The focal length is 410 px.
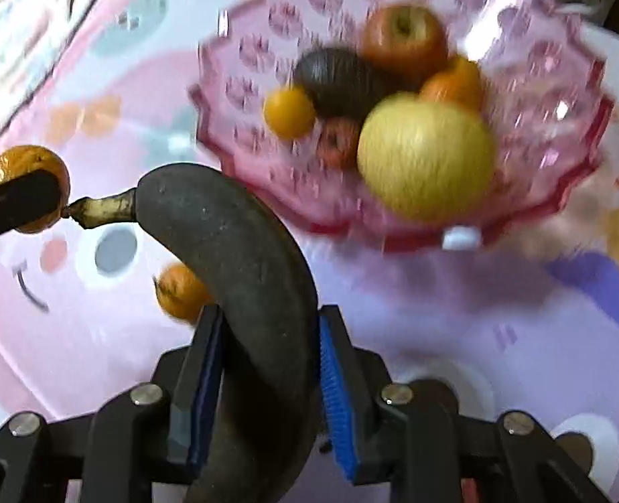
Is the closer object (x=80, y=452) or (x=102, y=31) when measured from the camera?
(x=80, y=452)

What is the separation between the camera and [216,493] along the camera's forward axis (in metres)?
0.12

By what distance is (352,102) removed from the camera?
0.803ft

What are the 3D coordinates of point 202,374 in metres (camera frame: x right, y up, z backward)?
(-0.024, -0.029, -0.089)

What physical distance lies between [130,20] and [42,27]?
1.741ft

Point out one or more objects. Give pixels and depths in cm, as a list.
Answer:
- blackened banana (248, 284): 11.6 cm

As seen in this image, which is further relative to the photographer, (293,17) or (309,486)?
(293,17)

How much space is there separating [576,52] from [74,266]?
40.8 cm

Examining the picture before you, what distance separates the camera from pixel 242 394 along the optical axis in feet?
0.38

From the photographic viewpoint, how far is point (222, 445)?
122mm

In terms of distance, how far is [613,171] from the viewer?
0.24 m

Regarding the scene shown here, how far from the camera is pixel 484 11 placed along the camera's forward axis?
26.4cm

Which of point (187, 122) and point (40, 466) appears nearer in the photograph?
point (40, 466)

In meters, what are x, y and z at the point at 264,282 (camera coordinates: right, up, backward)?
(-0.012, -0.009, -0.116)

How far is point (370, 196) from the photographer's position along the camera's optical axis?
0.23 meters

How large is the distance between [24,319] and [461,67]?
1.308ft

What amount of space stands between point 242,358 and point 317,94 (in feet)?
0.62

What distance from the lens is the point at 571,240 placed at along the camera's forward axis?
0.761 feet
